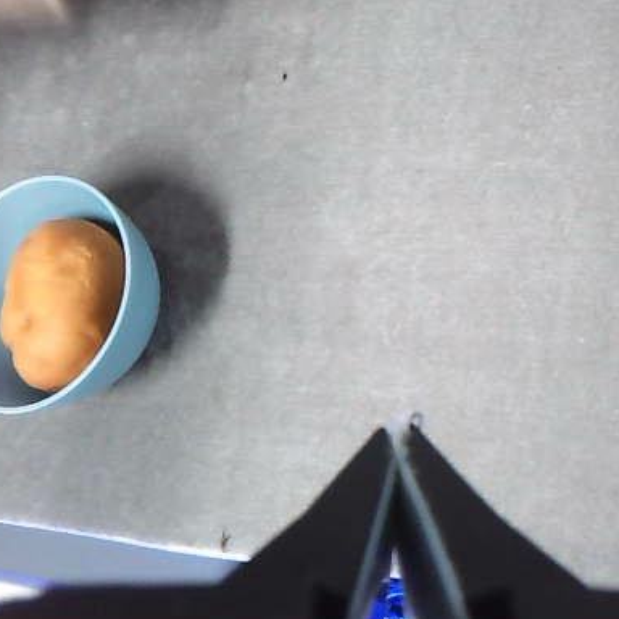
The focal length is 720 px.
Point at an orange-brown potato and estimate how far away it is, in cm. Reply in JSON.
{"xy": [65, 278], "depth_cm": 35.9}
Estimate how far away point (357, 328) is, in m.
0.37
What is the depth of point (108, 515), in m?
0.39
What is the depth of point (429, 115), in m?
0.38
